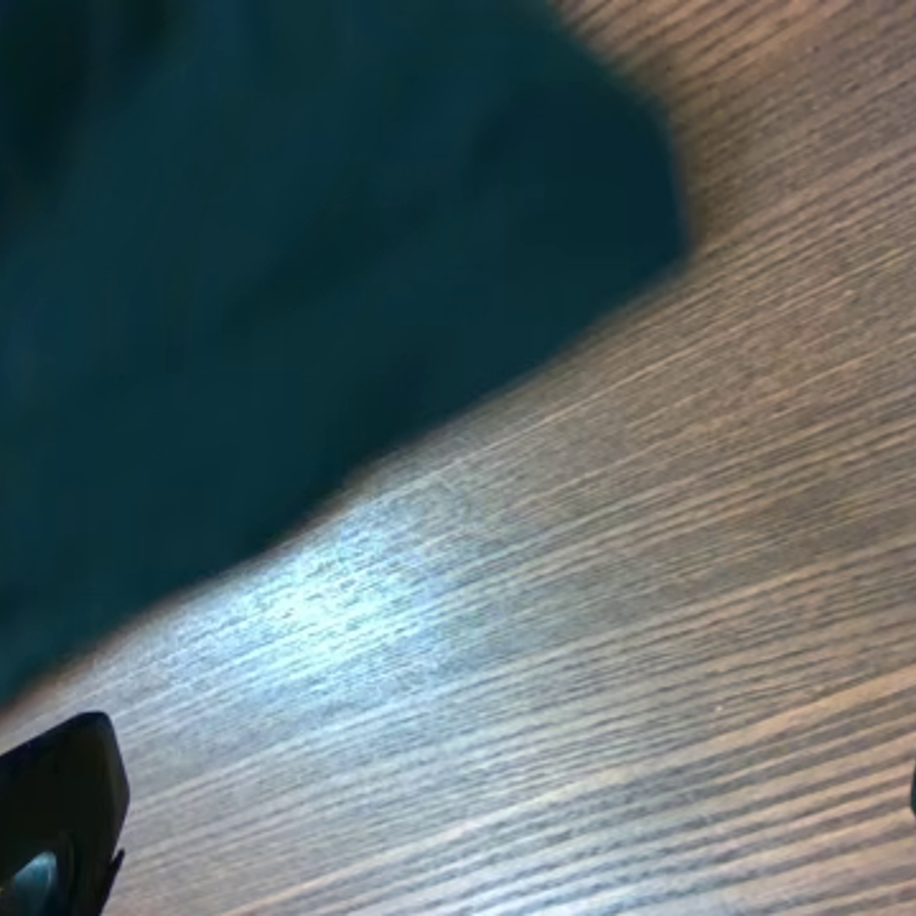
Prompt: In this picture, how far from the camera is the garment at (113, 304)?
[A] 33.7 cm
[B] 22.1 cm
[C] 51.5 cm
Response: [B]

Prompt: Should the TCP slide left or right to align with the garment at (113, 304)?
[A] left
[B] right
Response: [A]

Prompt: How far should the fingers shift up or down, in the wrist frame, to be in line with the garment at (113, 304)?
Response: 1.6 cm up

